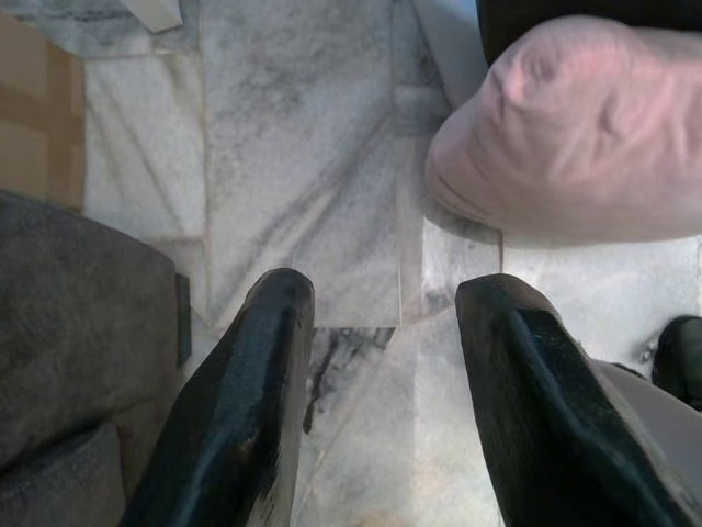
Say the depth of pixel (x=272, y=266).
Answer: 0.661 meters
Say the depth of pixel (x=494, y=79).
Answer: 0.318 meters
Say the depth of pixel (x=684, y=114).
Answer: 0.303 meters
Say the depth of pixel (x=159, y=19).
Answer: 0.641 meters
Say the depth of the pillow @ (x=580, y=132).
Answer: 0.299 meters
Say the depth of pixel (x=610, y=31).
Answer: 0.295 meters
